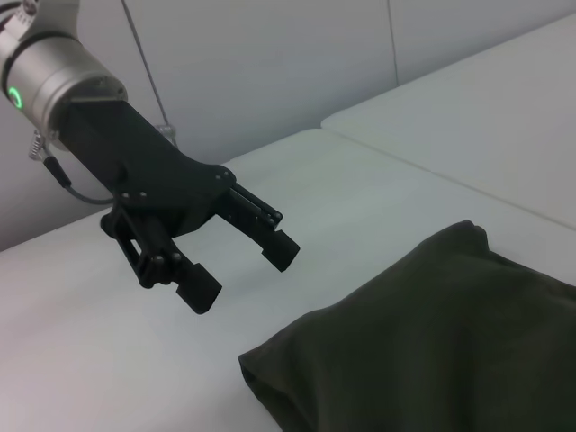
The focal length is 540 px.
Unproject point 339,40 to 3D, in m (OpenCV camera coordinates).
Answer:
(0.072, -0.274, 0.843)

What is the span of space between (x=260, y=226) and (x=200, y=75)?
0.453 meters

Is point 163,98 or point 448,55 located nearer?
point 163,98

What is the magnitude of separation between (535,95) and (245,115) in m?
0.403

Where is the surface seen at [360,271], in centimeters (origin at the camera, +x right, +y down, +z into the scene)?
(5.9, 4.7, 47.8)

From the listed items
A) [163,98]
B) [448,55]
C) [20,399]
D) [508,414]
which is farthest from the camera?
[448,55]

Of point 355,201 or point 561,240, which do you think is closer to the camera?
point 561,240

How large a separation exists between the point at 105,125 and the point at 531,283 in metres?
0.323

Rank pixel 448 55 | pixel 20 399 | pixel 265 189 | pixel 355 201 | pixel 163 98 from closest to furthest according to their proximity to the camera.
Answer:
pixel 20 399, pixel 355 201, pixel 265 189, pixel 163 98, pixel 448 55

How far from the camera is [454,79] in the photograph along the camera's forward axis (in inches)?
33.61

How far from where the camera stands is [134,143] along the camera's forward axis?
0.346m

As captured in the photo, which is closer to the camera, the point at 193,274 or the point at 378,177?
the point at 193,274

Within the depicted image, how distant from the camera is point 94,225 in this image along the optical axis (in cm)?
69.2

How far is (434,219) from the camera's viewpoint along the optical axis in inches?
20.57

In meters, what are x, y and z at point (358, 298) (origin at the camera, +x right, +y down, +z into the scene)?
(0.053, 0.065, 0.441)

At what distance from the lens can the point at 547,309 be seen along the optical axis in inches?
15.26

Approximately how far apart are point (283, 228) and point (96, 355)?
0.719 feet

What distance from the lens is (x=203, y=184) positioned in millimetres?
351

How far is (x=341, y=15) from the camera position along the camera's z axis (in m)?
0.827

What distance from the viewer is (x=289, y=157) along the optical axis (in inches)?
29.37

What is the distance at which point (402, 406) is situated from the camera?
1.132 ft

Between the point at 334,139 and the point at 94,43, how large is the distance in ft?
1.106

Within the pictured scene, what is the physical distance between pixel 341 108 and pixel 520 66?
0.274 meters
